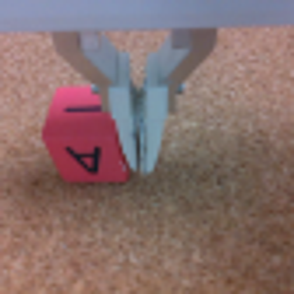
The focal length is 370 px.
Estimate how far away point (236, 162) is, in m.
0.197
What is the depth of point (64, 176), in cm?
18.1
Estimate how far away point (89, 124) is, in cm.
15.6
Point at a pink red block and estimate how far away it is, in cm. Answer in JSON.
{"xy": [82, 141], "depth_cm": 15.7}
